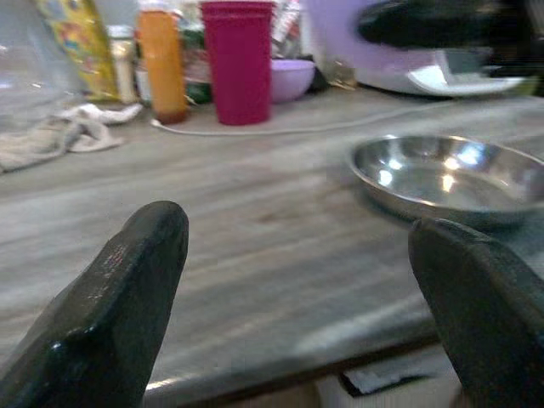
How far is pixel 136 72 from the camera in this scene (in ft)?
1.956

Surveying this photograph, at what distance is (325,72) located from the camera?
76.8 cm

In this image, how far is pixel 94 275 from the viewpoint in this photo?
62 mm

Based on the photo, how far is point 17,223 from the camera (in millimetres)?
272

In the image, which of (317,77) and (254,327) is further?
(317,77)

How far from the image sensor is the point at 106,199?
0.306 metres

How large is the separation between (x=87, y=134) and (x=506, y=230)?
1.542ft

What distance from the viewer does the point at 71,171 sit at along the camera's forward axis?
0.367m

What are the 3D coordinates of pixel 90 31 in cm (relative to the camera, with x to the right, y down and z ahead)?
(-32.1, -29.9, 58.3)

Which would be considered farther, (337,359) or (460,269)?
(337,359)

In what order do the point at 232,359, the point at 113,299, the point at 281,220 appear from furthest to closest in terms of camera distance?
1. the point at 281,220
2. the point at 232,359
3. the point at 113,299

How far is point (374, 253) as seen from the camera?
225mm

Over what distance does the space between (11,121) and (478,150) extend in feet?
1.778

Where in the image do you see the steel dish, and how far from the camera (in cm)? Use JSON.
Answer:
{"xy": [450, 181], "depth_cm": 29.8}

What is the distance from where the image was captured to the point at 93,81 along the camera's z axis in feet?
2.003

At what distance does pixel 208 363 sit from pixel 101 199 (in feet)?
0.688

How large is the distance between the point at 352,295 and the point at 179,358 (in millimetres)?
97

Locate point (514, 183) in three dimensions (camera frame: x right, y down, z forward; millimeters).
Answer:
(195, -17, 276)
